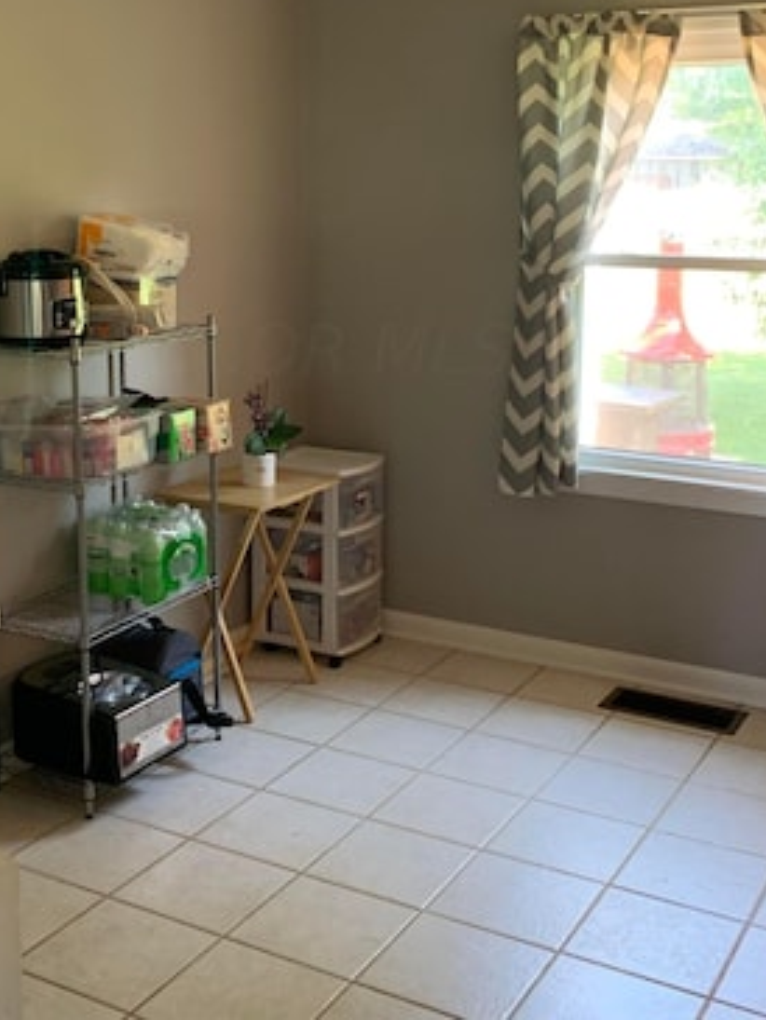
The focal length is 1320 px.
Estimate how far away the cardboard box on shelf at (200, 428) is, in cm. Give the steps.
Endpoints: (171, 425), (232, 425)
Physical size ~ 17.2 cm
Apparent size = 232 - 171 = 61 px
Distance from the camera = focal length * physical size / apparent size = 1320 * 17.2 / 61 = 372.2 cm
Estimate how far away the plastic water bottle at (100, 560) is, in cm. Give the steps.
Endpoints: (99, 511), (97, 597)
Physical size ~ 23.2 cm
Apparent size = sqrt((99 - 97)**2 + (597 - 511)**2) = 86 px
Distance from the camera = focal length * physical size / apparent size = 1320 * 23.2 / 86 = 356.1 cm
